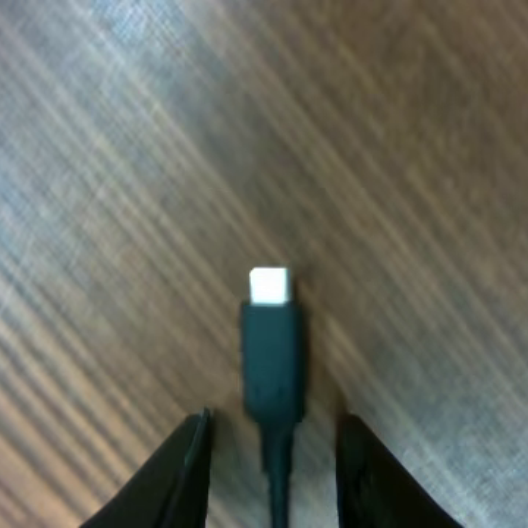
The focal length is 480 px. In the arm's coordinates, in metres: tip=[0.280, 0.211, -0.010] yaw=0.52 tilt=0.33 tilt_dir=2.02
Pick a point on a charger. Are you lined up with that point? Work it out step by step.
Charger: at (270, 345)
Going straight down, the gripper lands at: (272, 437)
Gap right in the image ~ 0.000 m
Gap up in the image ~ 0.020 m
Image right, in the arm's axes = (cos(yaw), sin(yaw)) = (cos(0.52), sin(0.52)) = (0.868, 0.497)
Image up, in the arm's axes = (-sin(yaw), cos(yaw)) = (-0.497, 0.868)
Move = gap right * image right + gap up * image up = 0.000 * (0.868, 0.497) + 0.020 * (-0.497, 0.868) = (-0.010, 0.017) m
New position = tip + move = (0.280, 0.211) + (-0.010, 0.017) = (0.270, 0.228) m
Length of the move = sqrt((-0.010)**2 + 0.017**2) = 0.01972 m
Lined up (within 0.02 m)? 0.01972 < 0.02, so yes
